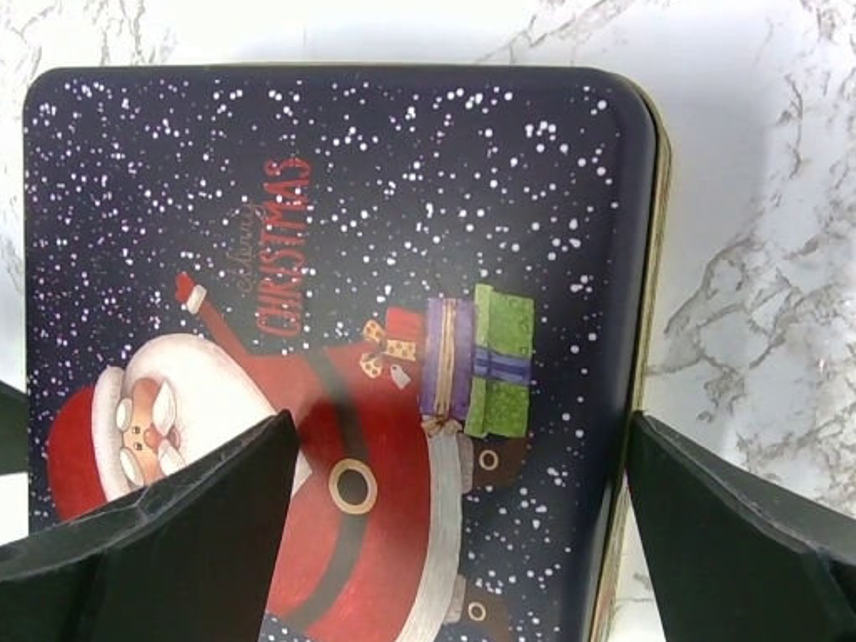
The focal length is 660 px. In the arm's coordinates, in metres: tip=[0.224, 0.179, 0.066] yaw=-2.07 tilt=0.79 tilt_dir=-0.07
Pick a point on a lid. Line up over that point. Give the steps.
Lid: pixel (354, 274)
Going straight down, the gripper lands at: (457, 432)
Error right in the picture ≈ -0.021 m
Error up in the picture ≈ 0.036 m
Picture right, in the arm's axes = (cos(yaw), sin(yaw)) = (cos(-2.07), sin(-2.07)) = (-0.479, -0.878)
Picture up, in the arm's axes = (-sin(yaw), cos(yaw)) = (0.878, -0.479)
Move = error right × picture right + error up × picture up = -0.021 × (-0.479, -0.878) + 0.036 × (0.878, -0.479) = (0.042, 0.001) m
Goal = tip + move = (0.224, 0.179) + (0.042, 0.001) = (0.266, 0.180) m
Length of the move = √(0.042² + 0.001²) = 0.042 m
Lined up to begin with (within 0.02 m)? 0.042 ≥ 0.02, so no
